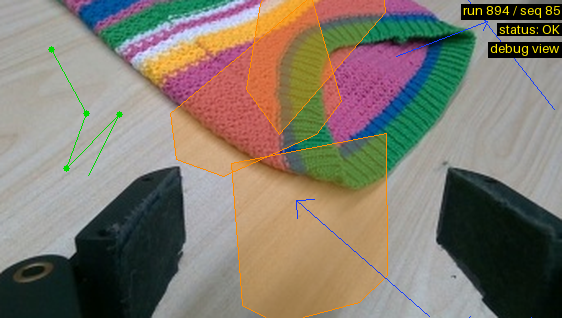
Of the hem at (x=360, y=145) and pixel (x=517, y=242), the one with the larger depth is the hem at (x=360, y=145).
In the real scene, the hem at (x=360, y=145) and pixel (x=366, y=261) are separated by 0.054 meters, point to point.
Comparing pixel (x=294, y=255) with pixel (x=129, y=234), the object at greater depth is pixel (x=294, y=255).
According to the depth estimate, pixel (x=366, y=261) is 0.138 meters from the camera.
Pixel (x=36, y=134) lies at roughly 0.144 meters from the camera.
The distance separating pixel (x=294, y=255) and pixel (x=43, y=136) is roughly 0.113 meters.
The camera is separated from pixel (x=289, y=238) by 0.138 meters.
